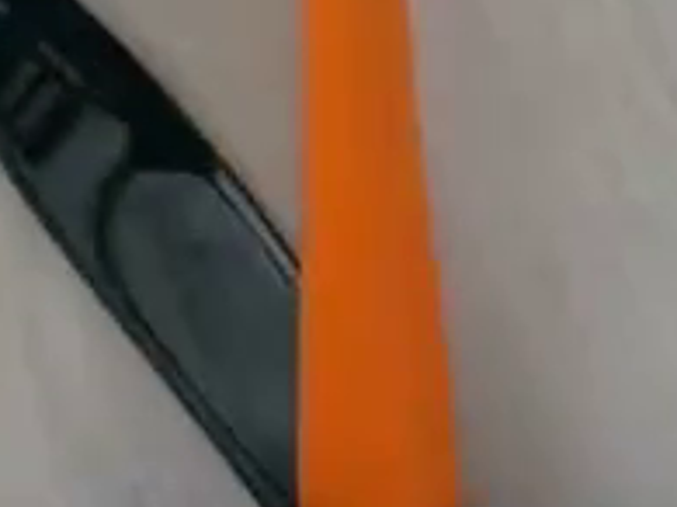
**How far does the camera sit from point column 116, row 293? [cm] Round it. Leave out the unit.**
10

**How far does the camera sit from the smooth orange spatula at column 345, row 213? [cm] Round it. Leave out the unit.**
10

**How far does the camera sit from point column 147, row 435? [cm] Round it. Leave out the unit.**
10

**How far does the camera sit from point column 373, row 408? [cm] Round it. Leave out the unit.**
9

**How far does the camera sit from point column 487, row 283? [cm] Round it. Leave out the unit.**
10

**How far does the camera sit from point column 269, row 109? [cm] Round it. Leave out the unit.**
10

